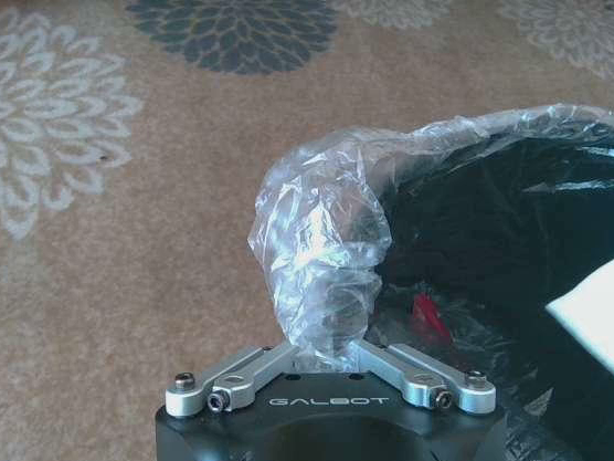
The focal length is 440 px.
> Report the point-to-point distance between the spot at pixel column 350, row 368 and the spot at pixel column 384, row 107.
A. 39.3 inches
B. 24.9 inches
B
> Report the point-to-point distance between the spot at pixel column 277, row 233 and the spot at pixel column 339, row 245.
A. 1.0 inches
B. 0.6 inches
A
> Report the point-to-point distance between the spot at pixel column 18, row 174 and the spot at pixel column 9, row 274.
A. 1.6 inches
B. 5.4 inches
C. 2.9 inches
B
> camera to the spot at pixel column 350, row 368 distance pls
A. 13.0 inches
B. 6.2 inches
B
